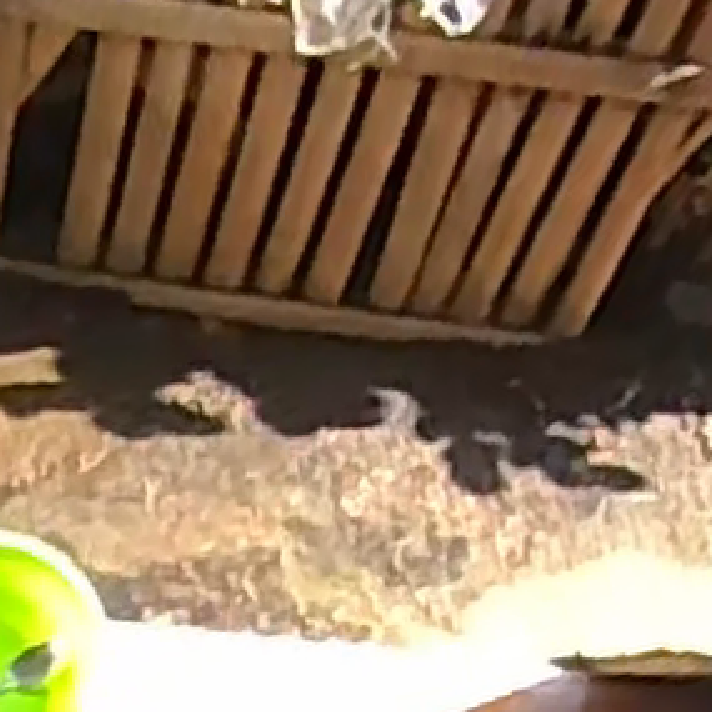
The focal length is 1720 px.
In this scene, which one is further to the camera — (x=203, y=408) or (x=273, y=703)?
(x=203, y=408)

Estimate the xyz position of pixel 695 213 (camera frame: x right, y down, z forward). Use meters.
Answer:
(0.342, -0.145, 1.786)

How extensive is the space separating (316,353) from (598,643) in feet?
1.384

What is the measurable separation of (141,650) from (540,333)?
1.923 ft

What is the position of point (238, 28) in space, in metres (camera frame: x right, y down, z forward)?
(-0.106, -0.297, 1.555)

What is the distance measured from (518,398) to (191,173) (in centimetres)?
42.8

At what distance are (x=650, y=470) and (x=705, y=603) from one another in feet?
0.525

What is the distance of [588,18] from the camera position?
1.585m

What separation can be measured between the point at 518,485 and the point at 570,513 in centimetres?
6.0

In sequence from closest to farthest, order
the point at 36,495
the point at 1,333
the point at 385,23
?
the point at 385,23 → the point at 36,495 → the point at 1,333

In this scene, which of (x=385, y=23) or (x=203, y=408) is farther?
(x=203, y=408)

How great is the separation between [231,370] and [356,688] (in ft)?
1.304

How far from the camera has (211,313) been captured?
1.826 meters

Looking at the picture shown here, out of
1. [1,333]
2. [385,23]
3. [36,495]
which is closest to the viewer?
[385,23]

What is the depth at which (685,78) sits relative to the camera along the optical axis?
164.3cm

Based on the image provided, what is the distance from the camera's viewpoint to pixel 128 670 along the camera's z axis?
1.509 m

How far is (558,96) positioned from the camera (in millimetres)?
1648

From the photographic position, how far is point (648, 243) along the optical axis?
71.57 inches

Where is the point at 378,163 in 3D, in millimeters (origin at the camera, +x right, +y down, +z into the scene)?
(22, -190, 1705)

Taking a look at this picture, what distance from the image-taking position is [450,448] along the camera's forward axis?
1.831 meters

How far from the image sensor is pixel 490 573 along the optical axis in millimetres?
1747

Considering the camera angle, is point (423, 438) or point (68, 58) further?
point (423, 438)

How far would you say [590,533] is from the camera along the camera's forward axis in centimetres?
179.4
